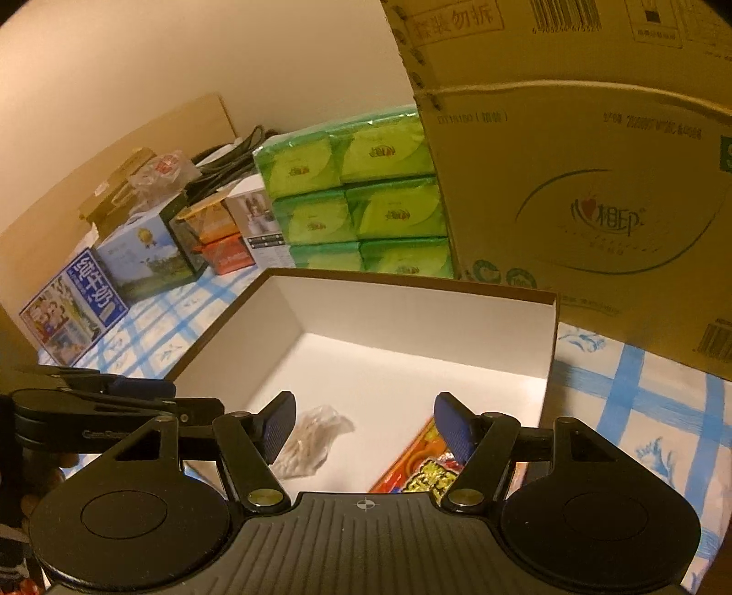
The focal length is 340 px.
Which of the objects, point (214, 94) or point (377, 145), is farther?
point (214, 94)

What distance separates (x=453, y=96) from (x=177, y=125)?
5.442ft

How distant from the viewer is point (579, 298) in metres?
0.323

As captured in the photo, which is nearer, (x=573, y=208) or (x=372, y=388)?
(x=573, y=208)

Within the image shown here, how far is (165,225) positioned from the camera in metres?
0.681

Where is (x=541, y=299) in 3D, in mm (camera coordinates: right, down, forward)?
(146, -14, 259)

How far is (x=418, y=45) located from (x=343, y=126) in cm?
16.2

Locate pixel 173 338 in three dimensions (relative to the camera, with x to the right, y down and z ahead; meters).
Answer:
(-0.384, 0.043, 0.608)

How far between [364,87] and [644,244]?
1.002 metres

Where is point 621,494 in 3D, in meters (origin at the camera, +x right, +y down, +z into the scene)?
(0.051, 0.036, 0.047)

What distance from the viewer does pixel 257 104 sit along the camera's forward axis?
4.237 feet

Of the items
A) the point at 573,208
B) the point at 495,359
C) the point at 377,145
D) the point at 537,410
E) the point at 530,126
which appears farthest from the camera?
the point at 377,145

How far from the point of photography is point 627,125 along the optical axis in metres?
0.173

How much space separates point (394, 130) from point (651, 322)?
36.2 cm

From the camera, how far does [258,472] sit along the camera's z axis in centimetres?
6.6

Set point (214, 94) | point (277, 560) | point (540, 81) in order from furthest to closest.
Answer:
point (214, 94)
point (540, 81)
point (277, 560)

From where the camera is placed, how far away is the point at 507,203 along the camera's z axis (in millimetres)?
319

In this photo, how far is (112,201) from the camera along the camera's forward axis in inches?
41.49

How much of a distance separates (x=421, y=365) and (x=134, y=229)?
0.746m

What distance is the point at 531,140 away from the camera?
0.820 feet

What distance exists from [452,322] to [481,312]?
0.121 ft

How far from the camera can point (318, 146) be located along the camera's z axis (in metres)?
0.414

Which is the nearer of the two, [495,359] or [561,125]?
[561,125]
